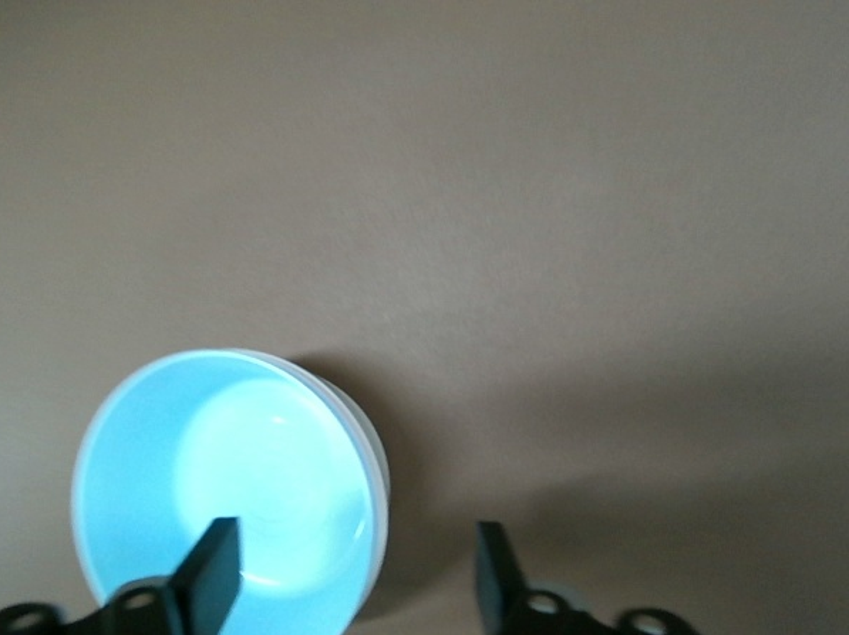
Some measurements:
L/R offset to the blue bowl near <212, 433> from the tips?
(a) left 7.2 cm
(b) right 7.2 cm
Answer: a
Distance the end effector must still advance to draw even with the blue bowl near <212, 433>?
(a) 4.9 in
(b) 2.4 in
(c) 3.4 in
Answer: c
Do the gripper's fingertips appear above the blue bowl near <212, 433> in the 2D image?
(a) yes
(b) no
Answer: b
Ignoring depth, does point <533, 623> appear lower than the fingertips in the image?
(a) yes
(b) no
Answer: a
